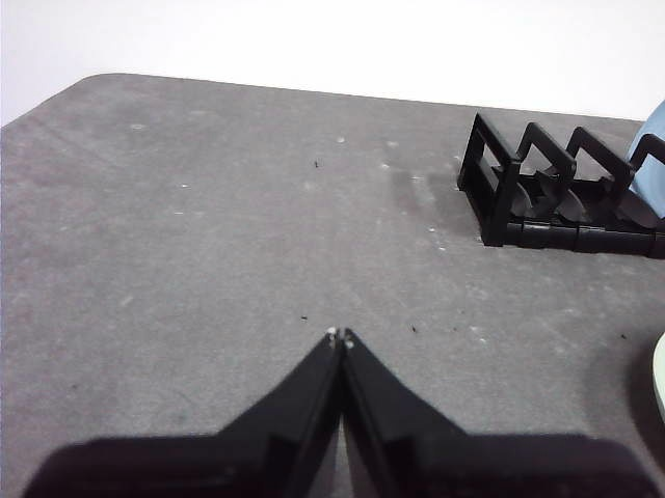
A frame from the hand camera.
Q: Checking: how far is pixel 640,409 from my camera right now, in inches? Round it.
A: 11 inches
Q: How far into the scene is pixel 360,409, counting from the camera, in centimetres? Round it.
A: 9 centimetres
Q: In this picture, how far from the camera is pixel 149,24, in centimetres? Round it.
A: 70 centimetres
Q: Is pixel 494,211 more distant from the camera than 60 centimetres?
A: nope
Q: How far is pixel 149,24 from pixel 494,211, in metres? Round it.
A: 0.59 metres
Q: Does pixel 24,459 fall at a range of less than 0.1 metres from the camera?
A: nope
